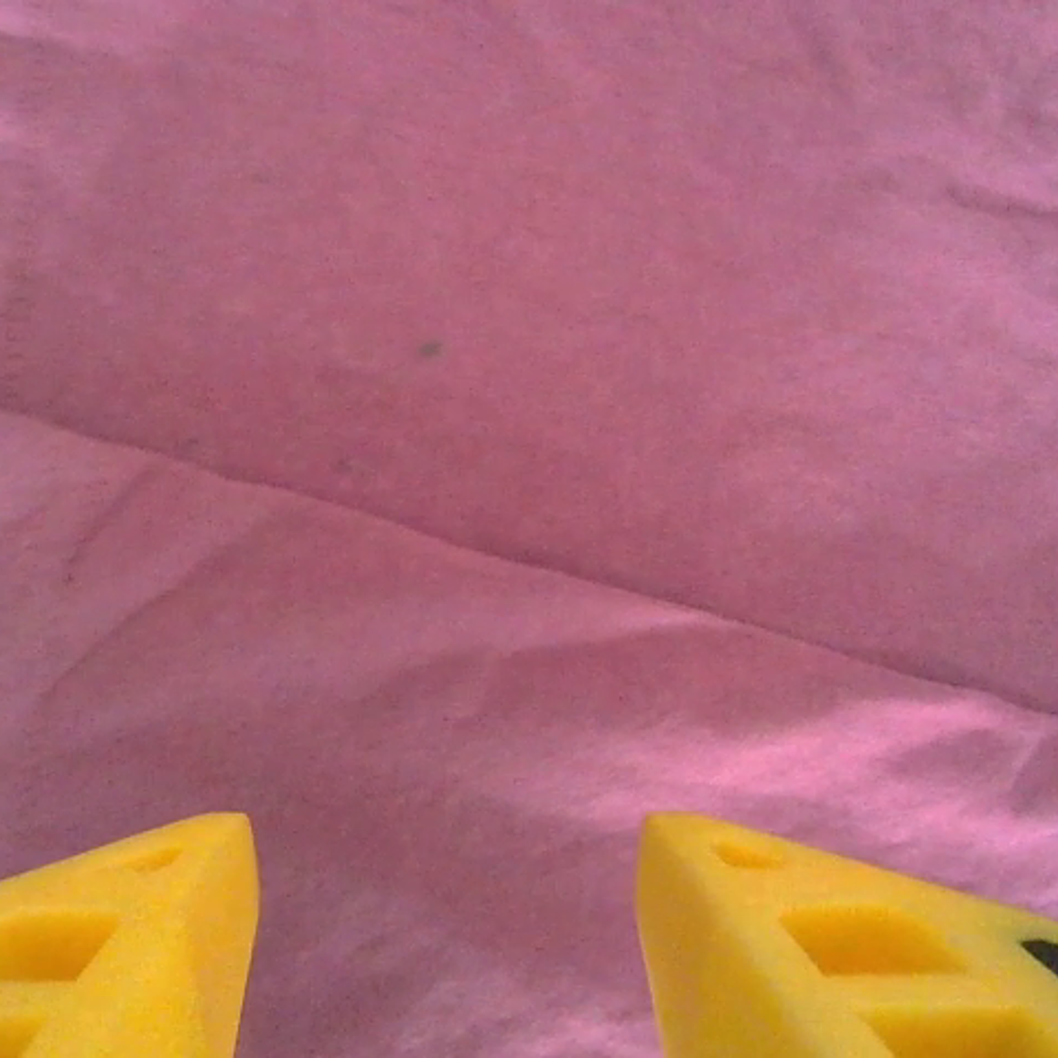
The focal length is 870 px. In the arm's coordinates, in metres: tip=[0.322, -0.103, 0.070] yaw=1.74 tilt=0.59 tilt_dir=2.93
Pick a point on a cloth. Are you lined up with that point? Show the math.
Cloth: pixel (448, 439)
Going straight down, the gripper lands at: (371, 775)
Gap right in the image: about 0.013 m
Gap up in the image: about 0.055 m
Image right, in the arm's axes = (cos(yaw), sin(yaw)) = (cos(1.74), sin(1.74)) = (-0.168, 0.986)
Image up, in the arm's axes = (-sin(yaw), cos(yaw)) = (-0.986, -0.168)
Move = gap right * image right + gap up * image up = 0.013 * (-0.168, 0.986) + 0.055 * (-0.986, -0.168) = (-0.056, 0.004) m
Target = tip + move = (0.322, -0.103) + (-0.056, 0.004) = (0.266, -0.099) m
Length of the move = sqrt((-0.056)^2 + 0.004^2) = 0.056 m
Lined up (within 0.02 m)? 0.056 >= 0.02, so no
